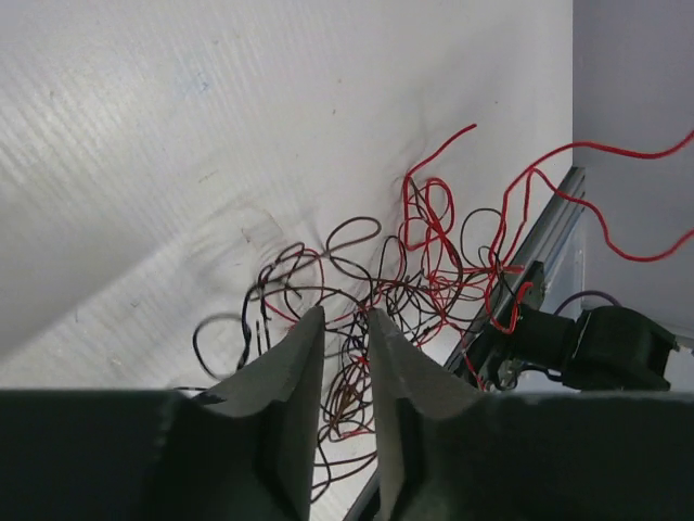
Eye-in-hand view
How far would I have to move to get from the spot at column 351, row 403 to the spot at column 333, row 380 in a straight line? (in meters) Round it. 0.03
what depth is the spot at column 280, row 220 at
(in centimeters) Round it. 22
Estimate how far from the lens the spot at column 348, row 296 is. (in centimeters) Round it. 27
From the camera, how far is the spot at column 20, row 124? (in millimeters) 132
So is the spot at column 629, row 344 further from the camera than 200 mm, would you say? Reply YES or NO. YES.
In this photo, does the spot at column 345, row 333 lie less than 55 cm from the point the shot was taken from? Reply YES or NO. YES.
